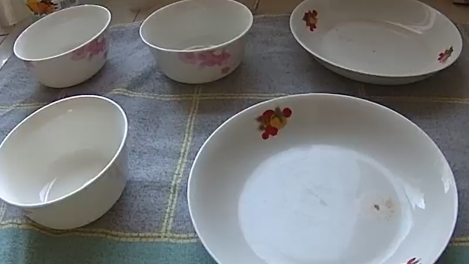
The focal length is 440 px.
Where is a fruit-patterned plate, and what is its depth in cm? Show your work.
Position in the image: (320, 198)
Edges: (187, 199), (457, 199)
Apparent size = 457 - 187 = 270 px
True size ≈ 18.2 cm
Distance = focal length · true size / apparent size = 440 · 18.2 / 270 = 29.7 cm
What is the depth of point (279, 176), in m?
0.331
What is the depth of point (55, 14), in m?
0.450
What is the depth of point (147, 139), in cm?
37.6
